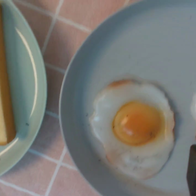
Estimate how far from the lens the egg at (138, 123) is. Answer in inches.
About 8.1 in
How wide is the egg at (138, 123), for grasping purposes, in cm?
About 6.6 cm
